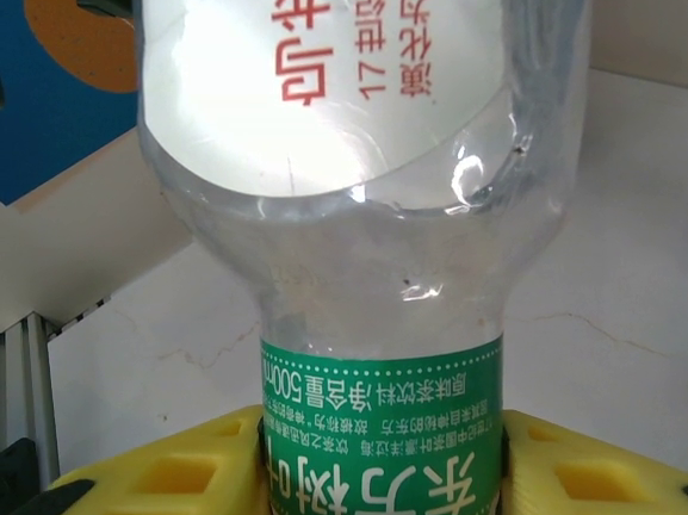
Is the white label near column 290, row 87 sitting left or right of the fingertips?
Left

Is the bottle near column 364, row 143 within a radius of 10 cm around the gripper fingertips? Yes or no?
Yes

